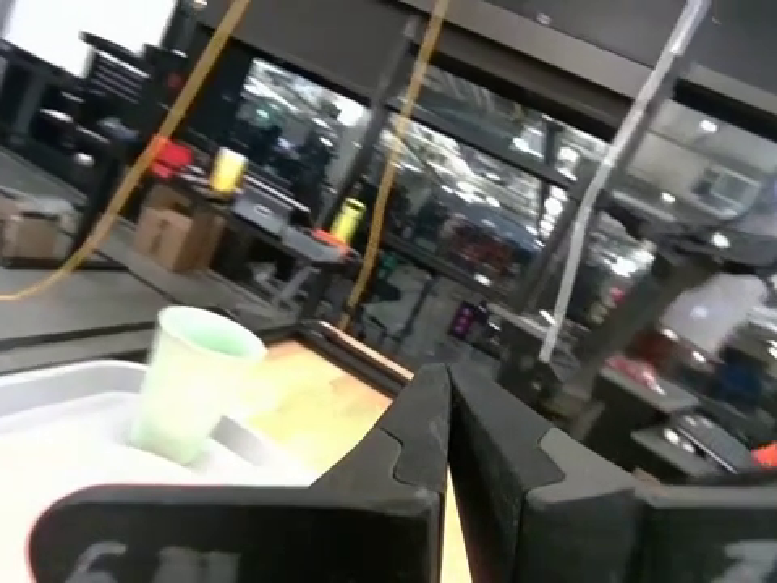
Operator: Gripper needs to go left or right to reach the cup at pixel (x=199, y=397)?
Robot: left
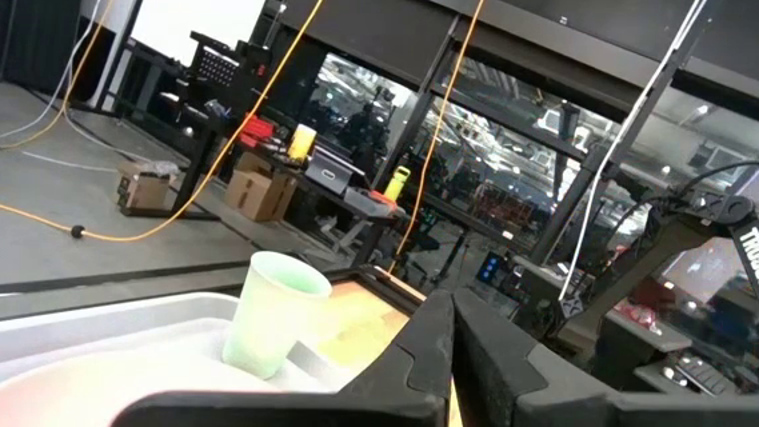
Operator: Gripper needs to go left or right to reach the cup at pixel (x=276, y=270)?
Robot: left
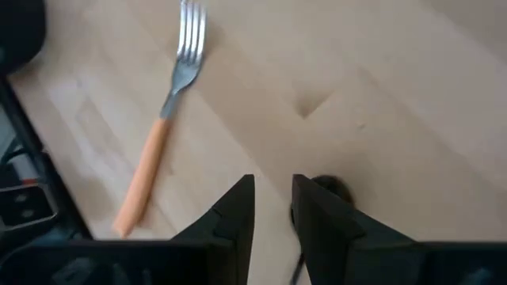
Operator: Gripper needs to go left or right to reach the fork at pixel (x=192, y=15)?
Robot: left
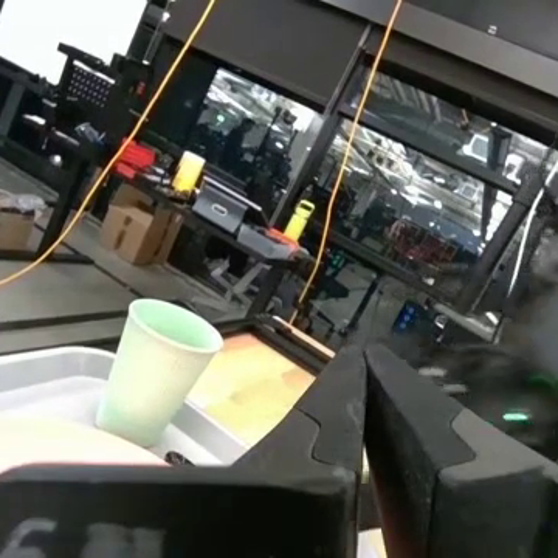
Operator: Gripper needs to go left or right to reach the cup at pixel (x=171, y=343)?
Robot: left
